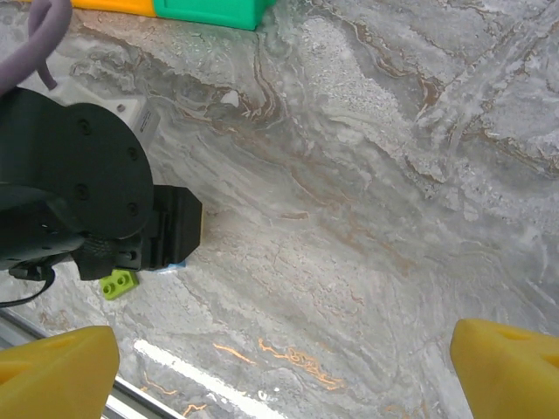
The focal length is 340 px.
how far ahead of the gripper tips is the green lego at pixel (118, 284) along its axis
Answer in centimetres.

19.0 centimetres.

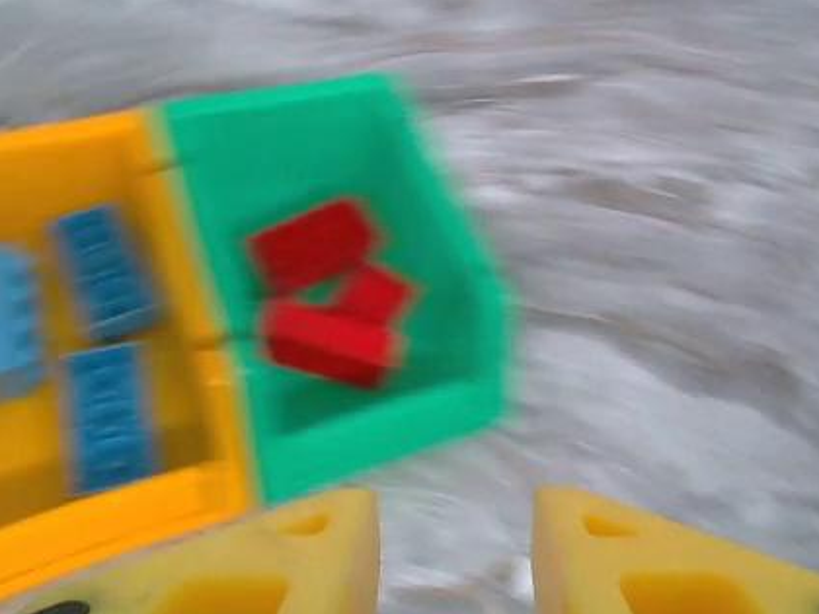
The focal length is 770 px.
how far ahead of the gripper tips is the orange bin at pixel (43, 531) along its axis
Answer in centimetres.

13.7 centimetres.

